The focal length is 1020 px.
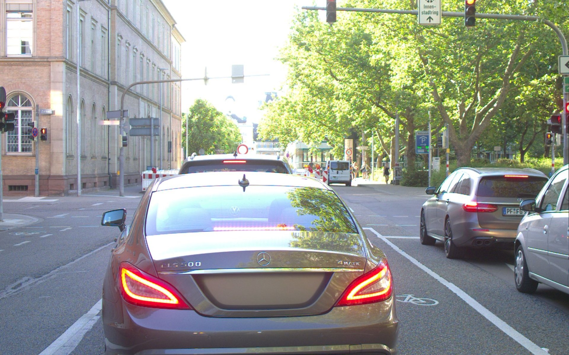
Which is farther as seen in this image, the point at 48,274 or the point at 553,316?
the point at 48,274

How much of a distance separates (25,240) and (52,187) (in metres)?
24.2

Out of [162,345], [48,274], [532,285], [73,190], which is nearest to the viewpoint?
[162,345]

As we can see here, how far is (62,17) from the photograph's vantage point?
4423cm

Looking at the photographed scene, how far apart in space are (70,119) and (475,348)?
123 ft

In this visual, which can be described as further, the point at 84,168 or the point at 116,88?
the point at 116,88

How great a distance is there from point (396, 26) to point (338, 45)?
876 inches

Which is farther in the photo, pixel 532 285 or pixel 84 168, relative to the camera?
pixel 84 168

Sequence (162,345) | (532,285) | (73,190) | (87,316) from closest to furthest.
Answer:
(162,345) → (87,316) → (532,285) → (73,190)

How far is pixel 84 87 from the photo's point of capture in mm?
46957

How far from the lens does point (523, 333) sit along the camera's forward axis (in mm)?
9233

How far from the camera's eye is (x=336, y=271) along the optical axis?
5787 mm

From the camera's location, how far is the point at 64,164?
44.3 metres

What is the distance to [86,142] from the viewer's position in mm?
44643

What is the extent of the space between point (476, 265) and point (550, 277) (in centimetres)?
474

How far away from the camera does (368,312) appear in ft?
19.1

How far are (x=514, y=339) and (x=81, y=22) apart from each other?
4038 centimetres

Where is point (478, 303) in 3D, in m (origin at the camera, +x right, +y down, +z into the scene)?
(2.14, 1.41, 11.10)

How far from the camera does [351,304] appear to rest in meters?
5.79

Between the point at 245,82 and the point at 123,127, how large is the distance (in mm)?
11432

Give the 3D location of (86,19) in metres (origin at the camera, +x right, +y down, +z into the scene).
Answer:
(-8.59, -6.75, 44.54)

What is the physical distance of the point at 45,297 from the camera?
38.2ft

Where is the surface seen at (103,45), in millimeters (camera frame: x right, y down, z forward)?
(-9321, -6633, 52768)
